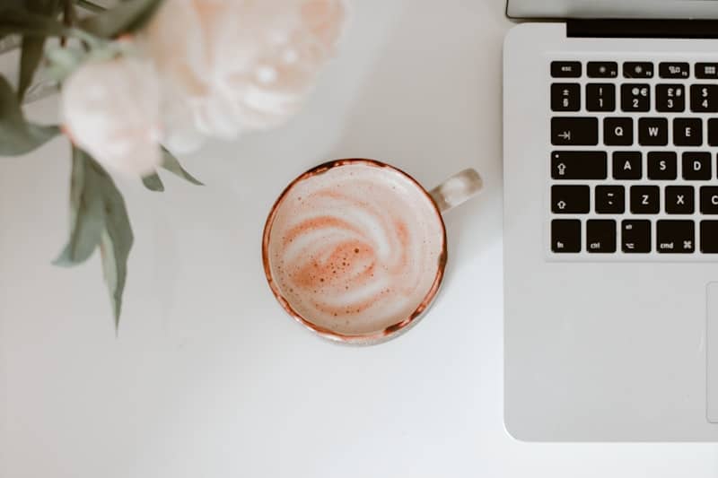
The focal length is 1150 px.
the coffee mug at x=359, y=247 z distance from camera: 25 inches
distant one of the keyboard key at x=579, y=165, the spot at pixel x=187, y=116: The keyboard key at x=579, y=165
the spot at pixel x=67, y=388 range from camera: 25 inches
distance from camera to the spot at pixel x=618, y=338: 24 inches
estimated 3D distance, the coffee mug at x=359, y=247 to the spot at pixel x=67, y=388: 7 inches
